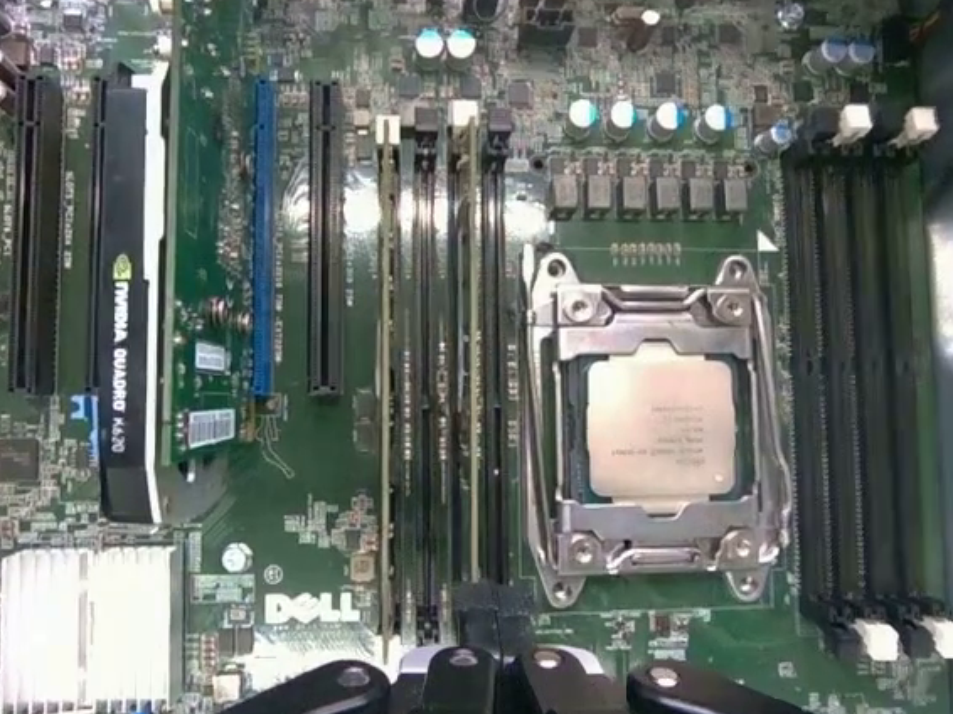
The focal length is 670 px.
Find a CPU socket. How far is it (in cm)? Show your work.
Position in the image: (662, 425)
Edge pixels: (651, 287), (658, 571)
Apparent span = √((658 − 651)² + (571 − 287)²) = 284 px
Physical span ≈ 8.2 cm
Distance from the camera = focal length × physical span / apparent span = 670 × 8.2 / 284 = 19.3 cm
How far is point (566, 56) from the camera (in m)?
0.204
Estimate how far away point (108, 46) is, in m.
0.195
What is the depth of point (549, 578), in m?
0.192
